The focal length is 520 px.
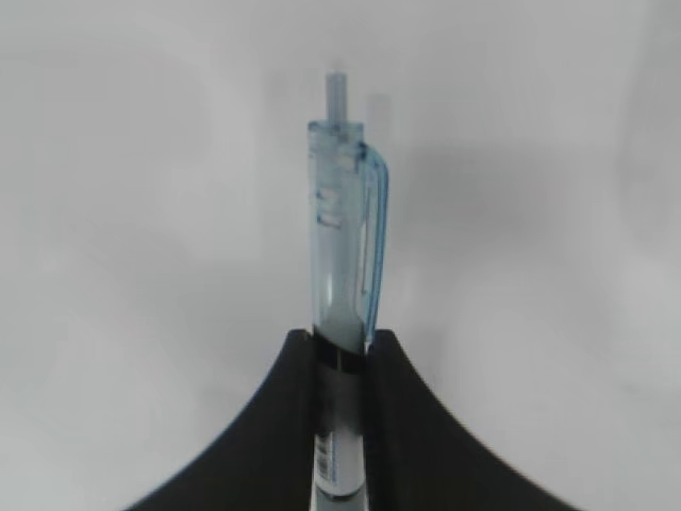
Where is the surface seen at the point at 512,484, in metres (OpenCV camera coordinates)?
(0.021, 0.030, 0.064)

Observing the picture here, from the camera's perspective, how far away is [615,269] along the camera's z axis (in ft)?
0.456

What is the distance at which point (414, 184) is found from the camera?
5.27 inches

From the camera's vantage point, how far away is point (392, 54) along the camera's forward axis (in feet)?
0.408

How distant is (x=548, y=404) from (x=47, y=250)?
147mm

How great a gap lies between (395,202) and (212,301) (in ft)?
0.190

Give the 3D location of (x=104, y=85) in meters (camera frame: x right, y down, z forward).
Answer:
(-0.058, -0.037, 0.129)

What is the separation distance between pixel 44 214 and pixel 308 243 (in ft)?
0.231

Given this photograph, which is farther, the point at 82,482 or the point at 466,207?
the point at 82,482

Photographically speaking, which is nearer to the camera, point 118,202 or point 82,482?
point 118,202

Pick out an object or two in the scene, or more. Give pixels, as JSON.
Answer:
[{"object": "pen", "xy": [343, 233]}]

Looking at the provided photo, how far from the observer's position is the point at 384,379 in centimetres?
9.3

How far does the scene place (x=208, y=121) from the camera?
0.131 metres

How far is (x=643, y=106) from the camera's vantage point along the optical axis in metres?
0.126

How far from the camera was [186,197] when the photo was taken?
0.450 ft

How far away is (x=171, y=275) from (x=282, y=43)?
68 mm

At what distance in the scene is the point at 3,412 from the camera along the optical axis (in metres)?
0.159
